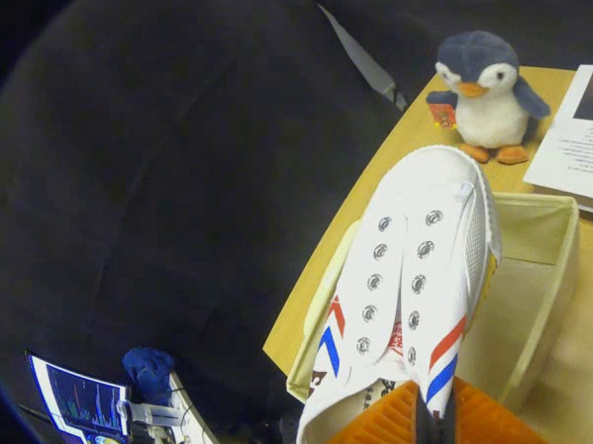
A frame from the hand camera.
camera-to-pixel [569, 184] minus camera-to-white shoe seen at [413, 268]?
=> about 4.5 inches
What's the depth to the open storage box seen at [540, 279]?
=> about 11.3 inches
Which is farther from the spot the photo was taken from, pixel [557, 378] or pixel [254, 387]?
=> pixel [254, 387]
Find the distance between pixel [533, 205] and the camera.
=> about 7.9 inches
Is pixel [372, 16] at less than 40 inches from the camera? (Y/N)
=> Y
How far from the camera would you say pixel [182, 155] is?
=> about 32.3 inches
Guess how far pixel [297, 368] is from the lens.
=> about 11.4 inches
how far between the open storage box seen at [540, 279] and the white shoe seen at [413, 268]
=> about 10.8 inches
